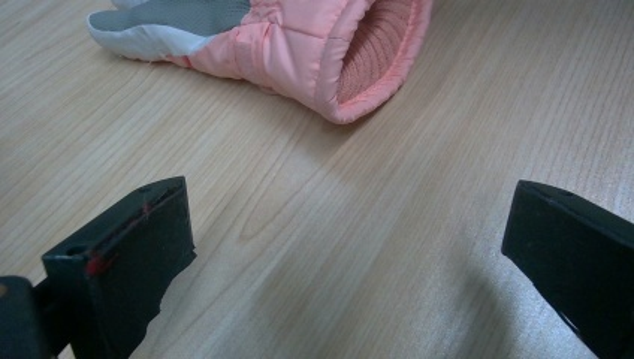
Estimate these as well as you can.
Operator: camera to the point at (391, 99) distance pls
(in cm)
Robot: It's roughly 14.8 centimeters from the lens.
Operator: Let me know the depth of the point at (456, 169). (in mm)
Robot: That's 125 millimeters.
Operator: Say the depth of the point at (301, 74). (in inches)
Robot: About 4.8 inches from the camera.
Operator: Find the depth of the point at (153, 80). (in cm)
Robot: It's 18.7 centimeters away.
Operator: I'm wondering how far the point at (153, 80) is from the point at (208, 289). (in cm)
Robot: approx 13.2 centimeters
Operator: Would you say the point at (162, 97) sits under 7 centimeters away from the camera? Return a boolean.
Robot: false
